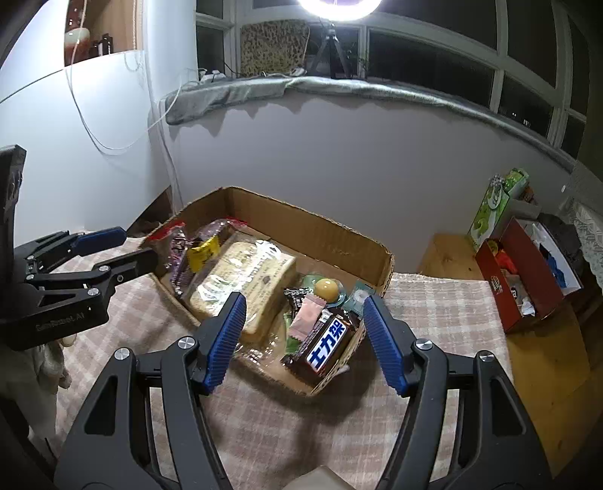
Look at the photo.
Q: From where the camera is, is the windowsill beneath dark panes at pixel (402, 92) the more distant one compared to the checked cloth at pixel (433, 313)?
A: Yes.
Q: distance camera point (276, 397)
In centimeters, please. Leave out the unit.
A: 17.3
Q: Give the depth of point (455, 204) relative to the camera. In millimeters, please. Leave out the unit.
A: 636
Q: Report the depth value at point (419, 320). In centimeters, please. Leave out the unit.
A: 22.8
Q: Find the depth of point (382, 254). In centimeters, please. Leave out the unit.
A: 23.4
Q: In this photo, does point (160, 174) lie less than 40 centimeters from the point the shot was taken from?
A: No.
